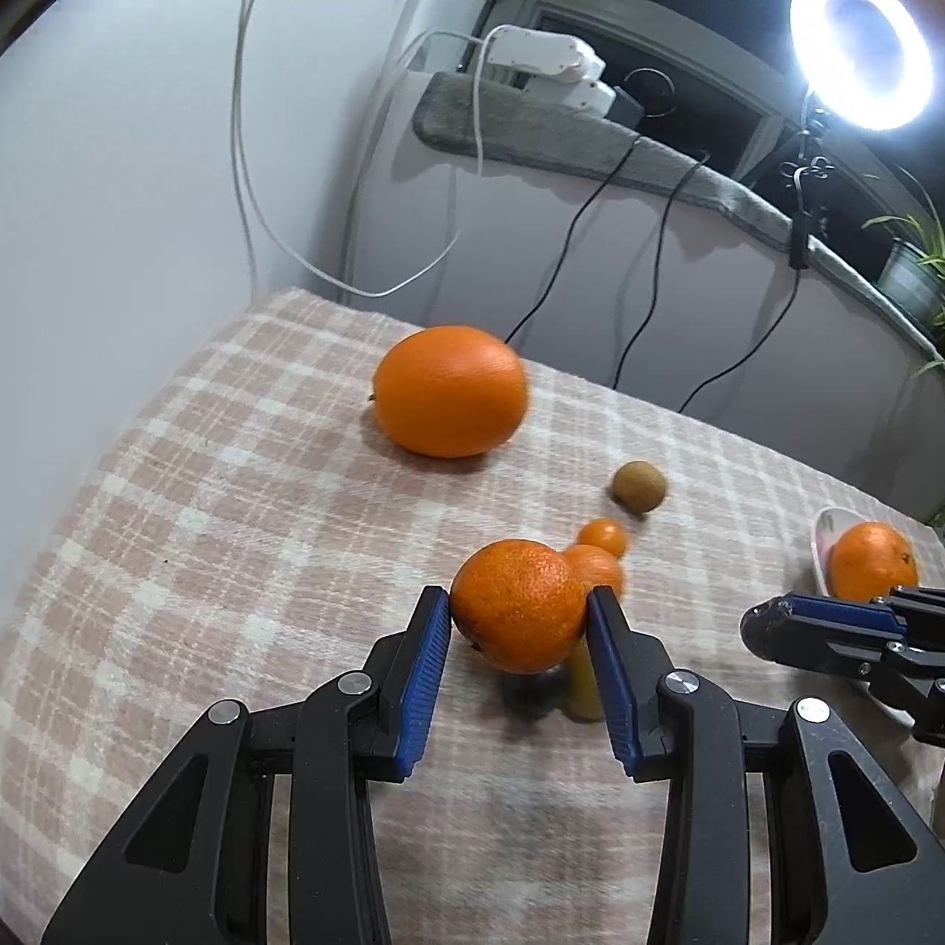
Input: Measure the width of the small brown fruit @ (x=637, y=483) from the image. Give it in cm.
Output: 3.0 cm
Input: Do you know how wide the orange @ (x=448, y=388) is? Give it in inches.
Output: 2.8 in
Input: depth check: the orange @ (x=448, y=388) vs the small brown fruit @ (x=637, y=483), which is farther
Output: The small brown fruit
